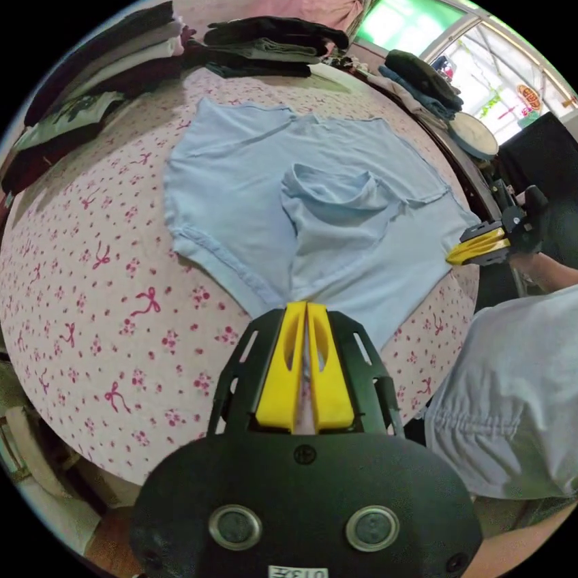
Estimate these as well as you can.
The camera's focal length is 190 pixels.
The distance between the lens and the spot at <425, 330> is 20.6 cm.
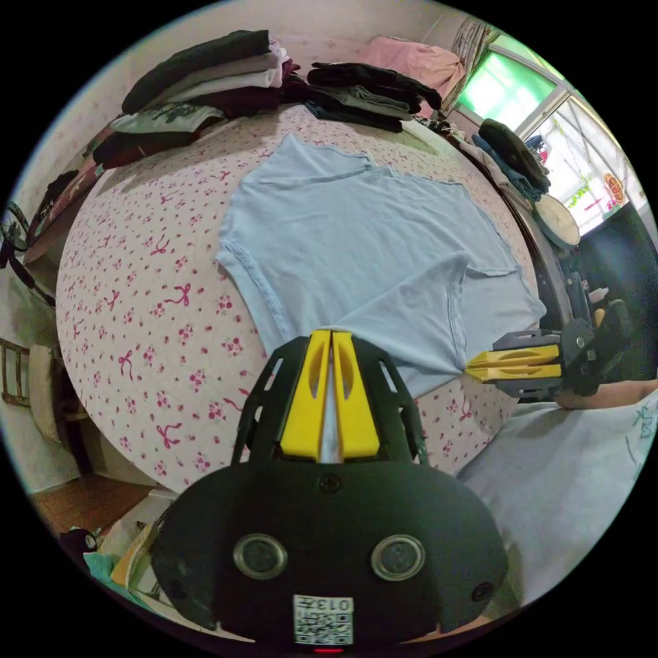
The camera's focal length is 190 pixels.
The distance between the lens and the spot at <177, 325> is 14.8 cm.
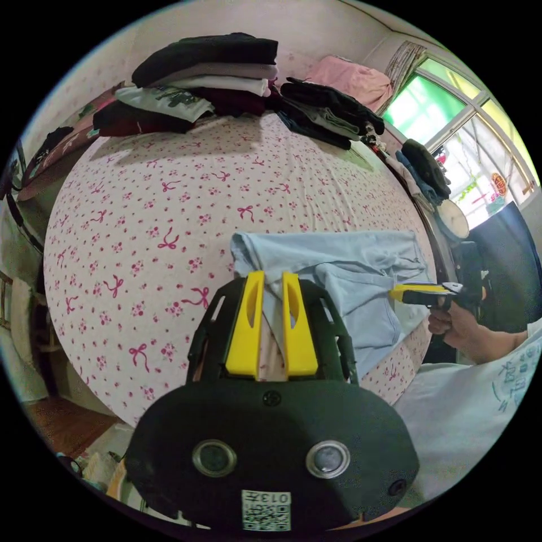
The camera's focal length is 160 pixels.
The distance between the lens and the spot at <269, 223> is 21.6 cm.
